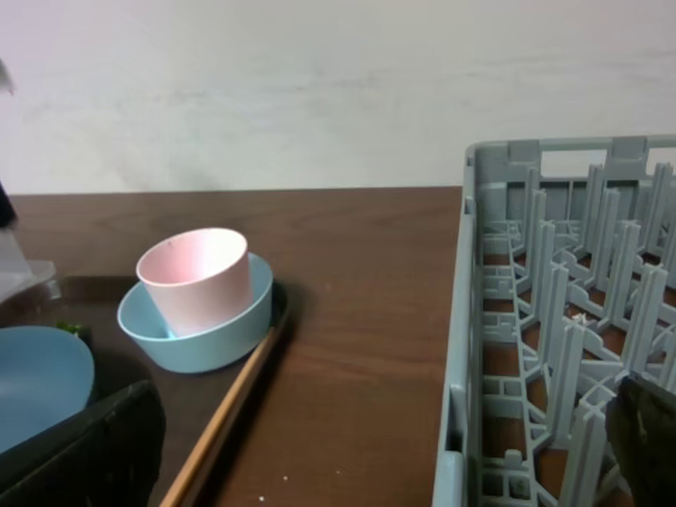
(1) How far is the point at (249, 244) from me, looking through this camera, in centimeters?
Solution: 53.8 centimeters
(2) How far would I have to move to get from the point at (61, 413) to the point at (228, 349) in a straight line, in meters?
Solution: 0.123 meters
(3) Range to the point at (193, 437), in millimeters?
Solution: 304 millimeters
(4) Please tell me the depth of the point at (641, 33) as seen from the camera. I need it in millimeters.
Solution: 456 millimeters
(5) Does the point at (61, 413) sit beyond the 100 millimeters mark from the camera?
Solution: Yes
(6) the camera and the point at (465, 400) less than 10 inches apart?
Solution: Yes
